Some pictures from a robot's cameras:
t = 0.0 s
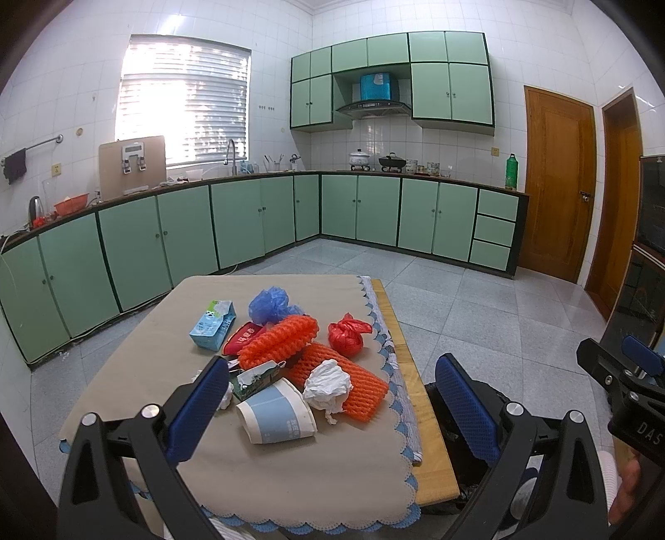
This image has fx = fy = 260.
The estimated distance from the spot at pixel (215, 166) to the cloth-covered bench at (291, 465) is 8 ft.
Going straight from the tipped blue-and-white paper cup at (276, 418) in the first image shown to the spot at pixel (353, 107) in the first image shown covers 9 ft.
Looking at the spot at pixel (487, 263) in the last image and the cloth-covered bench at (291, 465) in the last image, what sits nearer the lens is the cloth-covered bench at (291, 465) in the last image.
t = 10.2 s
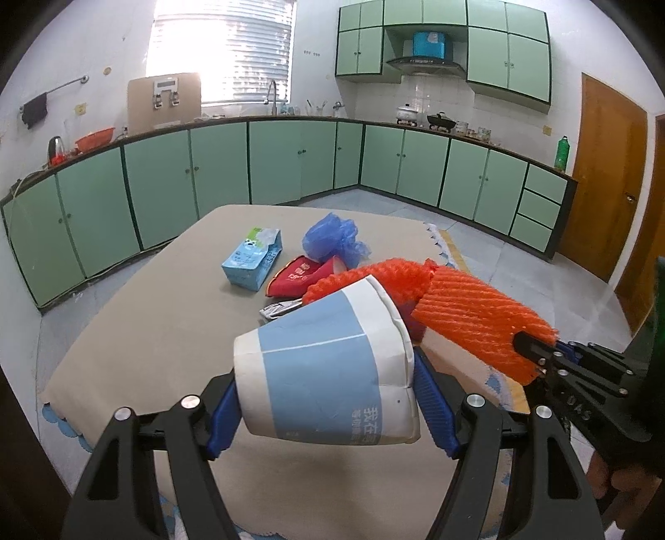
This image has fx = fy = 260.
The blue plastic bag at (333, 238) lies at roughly 1 ft from the camera.
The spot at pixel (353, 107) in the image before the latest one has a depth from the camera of 7 ft.
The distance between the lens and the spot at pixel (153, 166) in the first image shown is 4 ft.
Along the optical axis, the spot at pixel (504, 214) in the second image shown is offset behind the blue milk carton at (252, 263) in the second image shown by 5 ft.
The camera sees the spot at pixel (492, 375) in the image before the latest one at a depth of 3 ft.
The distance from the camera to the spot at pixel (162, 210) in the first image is 4 ft.
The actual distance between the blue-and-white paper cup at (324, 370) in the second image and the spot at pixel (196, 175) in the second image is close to 5 ft.
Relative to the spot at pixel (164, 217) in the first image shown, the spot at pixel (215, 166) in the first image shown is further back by 2 ft.
